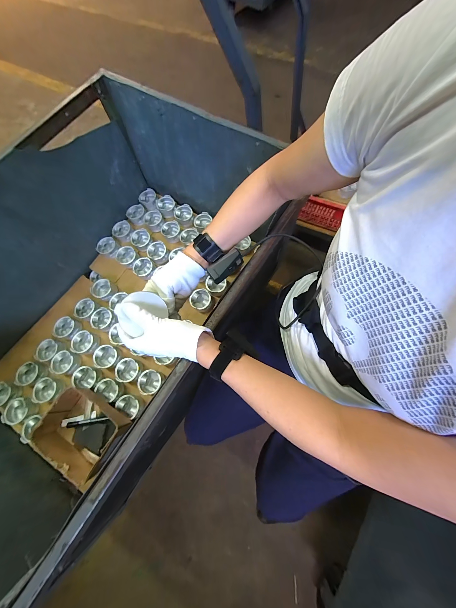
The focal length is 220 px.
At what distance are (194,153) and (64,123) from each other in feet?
1.190

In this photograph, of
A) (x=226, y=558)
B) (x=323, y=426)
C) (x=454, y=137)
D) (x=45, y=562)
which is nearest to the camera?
(x=454, y=137)

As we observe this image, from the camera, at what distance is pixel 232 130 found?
21.53 inches

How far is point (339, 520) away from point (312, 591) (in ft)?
0.807

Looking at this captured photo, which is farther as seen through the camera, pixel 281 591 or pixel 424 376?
pixel 281 591

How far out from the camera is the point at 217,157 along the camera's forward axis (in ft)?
2.180

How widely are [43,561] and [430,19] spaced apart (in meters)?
0.677

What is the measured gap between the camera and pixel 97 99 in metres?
0.637

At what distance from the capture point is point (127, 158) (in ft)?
2.695

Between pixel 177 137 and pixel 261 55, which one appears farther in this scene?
pixel 261 55

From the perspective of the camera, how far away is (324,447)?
9.71 inches

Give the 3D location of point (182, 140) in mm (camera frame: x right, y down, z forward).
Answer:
(-143, -513, 681)

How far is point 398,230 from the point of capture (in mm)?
174

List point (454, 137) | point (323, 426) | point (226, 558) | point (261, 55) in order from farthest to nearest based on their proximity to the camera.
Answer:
point (261, 55) > point (226, 558) > point (323, 426) > point (454, 137)

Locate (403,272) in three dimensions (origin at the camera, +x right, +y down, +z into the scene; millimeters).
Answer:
(142, -26, 175)

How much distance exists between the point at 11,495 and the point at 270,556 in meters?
0.852

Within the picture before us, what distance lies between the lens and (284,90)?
4.973ft

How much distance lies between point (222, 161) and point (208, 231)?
0.405 meters

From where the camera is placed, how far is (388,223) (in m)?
0.180

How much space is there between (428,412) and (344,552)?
3.394 feet

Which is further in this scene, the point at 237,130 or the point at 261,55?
the point at 261,55

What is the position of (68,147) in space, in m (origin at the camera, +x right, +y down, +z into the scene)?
(-0.481, -0.472, 0.654)

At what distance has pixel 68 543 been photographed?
30.7cm
